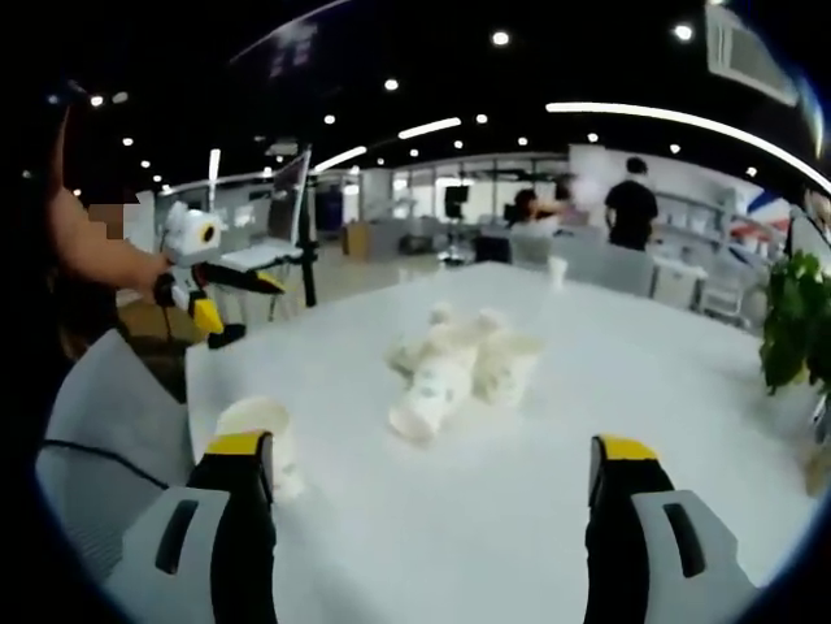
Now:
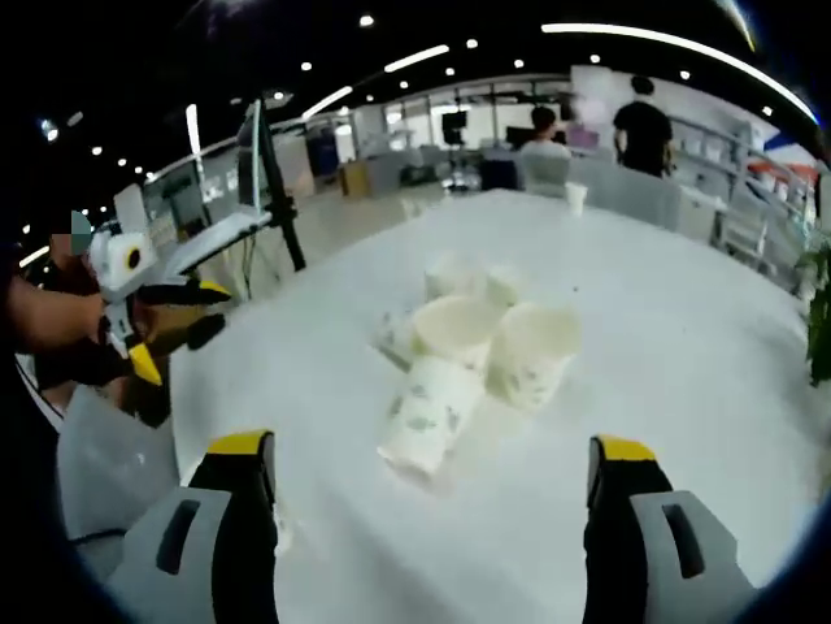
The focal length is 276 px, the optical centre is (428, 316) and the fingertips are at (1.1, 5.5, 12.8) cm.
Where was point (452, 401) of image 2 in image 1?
[450, 382]
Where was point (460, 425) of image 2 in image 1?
[454, 400]
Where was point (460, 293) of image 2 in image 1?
[457, 324]
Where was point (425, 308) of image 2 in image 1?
[432, 328]
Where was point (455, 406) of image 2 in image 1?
[451, 386]
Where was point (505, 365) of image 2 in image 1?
[486, 373]
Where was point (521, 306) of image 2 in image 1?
[503, 331]
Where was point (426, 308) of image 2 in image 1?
[433, 328]
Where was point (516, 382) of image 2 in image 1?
[494, 382]
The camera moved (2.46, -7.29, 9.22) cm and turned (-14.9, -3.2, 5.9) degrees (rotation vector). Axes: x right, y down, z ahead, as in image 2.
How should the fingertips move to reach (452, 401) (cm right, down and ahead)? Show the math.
Match in image 1: (450, 382)
Lens distortion: small
Corrected for the turn = (450, 382) rotated by (14.9, 3.2, -5.9) degrees = (468, 306)
Disparity in y = 306 - 401 = -95 px
Pixels from centre = 306 - 316 = -10 px
Depth = (focal length * move down - pixels from centre * move ahead) / disparity = (276 * (-7.29) - (-10) * 9.22) / (-95) = (-2012.04 - (-92.2)) / (-95) = -1919.84 / (-95) = 20.2 cm
Right of the camera ~ 1.9 cm
Down from the camera ~ 6.4 cm
Offset = (right, down, depth) - fingertips = (1.9, 6.4, 20.2) - (1.1, 5.5, 12.8) = (0.8, 0.9, 7.4) cm
Between the fingers? no
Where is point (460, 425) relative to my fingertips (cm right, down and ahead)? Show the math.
Match in image 1: (454, 400)
Lens distortion: small
Corrected for the turn = (454, 400) rotated by (14.9, 3.2, -5.9) degrees = (473, 322)
Disparity in y = 322 - 425 = -103 px
Pixels from centre = 322 - 316 = 6 px
Depth = (focal length * move down - pixels from centre * move ahead) / disparity = (276 * (-7.29) - 6 * 9.22) / (-103) = (-2012.04 - 55.32) / (-103) = -2067.36 / (-103) = 20.1 cm
Right of the camera ~ 2.5 cm
Down from the camera ~ 8.4 cm
Offset = (right, down, depth) - fingertips = (2.5, 8.4, 20.1) - (1.1, 5.5, 12.8) = (1.4, 2.9, 7.3) cm
Between the fingers? no
